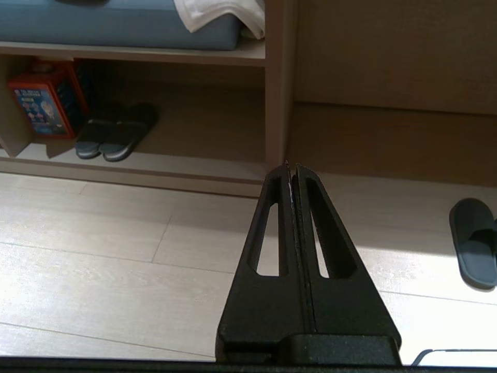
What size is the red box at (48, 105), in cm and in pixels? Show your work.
True size ≈ 16.1 cm
Endpoints: (25, 115), (75, 94)
Size in the image = sqrt((75 - 25)^2 + (115 - 94)^2) = 54 px
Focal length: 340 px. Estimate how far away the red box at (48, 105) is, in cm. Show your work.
Distance = focal length * true size / size in the image = 340 * 16.1 / 54 = 101.4 cm
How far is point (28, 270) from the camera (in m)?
0.848
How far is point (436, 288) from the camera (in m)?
0.792
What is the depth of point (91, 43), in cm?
74.5
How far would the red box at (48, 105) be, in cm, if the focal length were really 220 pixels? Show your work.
Distance = focal length * true size / size in the image = 220 * 16.1 / 54 = 65.6 cm
